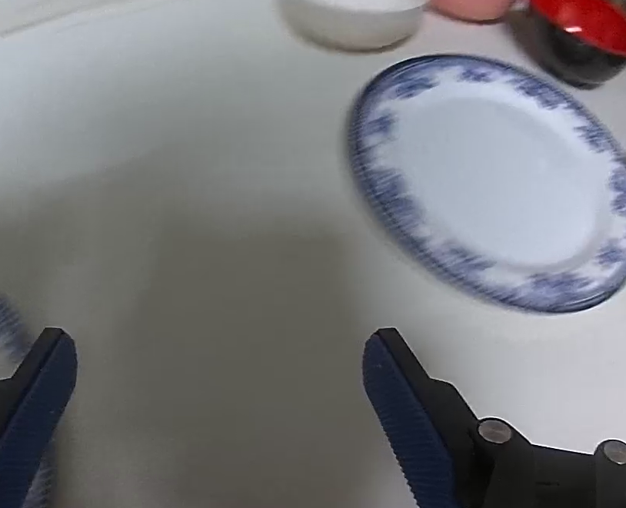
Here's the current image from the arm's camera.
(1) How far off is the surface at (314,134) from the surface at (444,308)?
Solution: Roughly 13.8 cm.
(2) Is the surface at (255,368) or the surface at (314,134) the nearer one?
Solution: The surface at (255,368).
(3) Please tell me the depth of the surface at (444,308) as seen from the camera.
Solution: Roughly 24.0 cm.
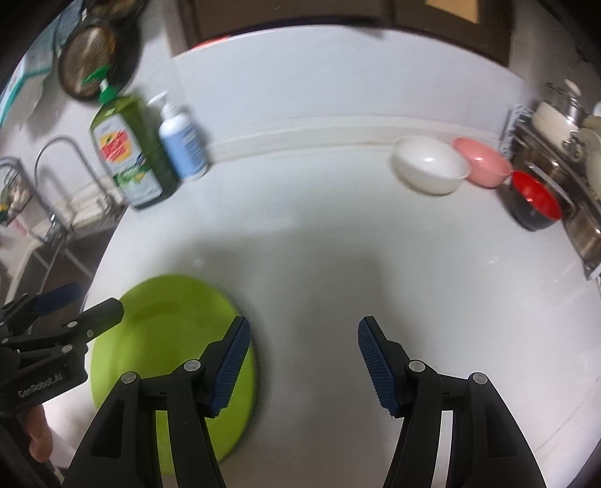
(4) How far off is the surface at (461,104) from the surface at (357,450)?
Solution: Roughly 59.6 cm.
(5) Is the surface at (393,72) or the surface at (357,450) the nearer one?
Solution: The surface at (357,450).
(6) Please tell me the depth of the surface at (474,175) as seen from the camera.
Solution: Roughly 30.3 cm.
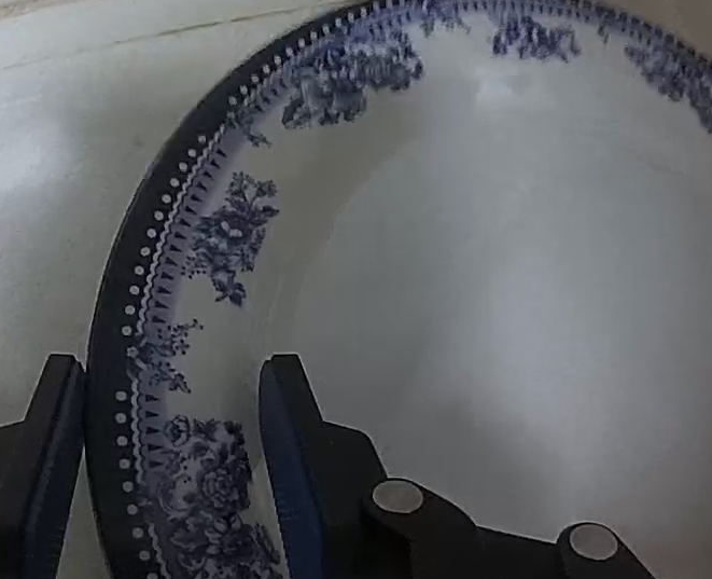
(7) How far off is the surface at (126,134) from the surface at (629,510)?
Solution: Roughly 15.5 cm.
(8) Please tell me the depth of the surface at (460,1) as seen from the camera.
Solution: Roughly 16.4 cm.
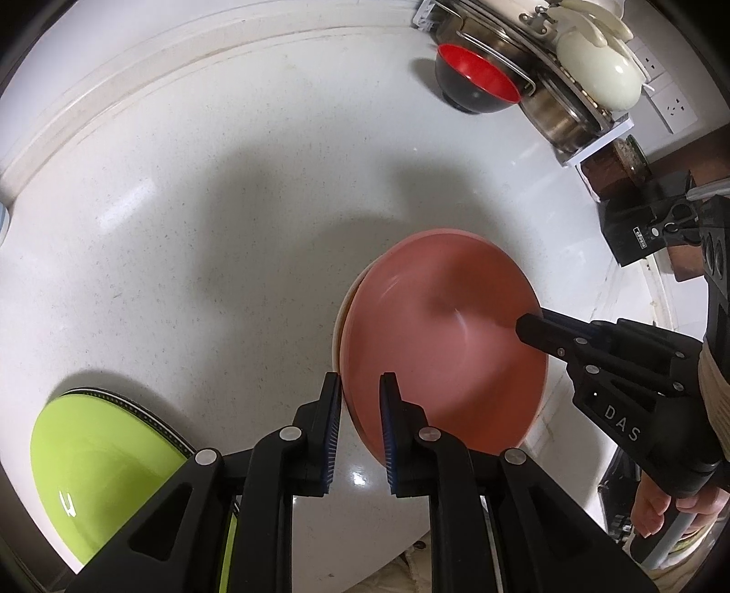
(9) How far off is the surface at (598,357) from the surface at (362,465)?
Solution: Roughly 16.7 cm.
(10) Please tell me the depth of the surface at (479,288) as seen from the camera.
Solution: Roughly 16.1 cm.
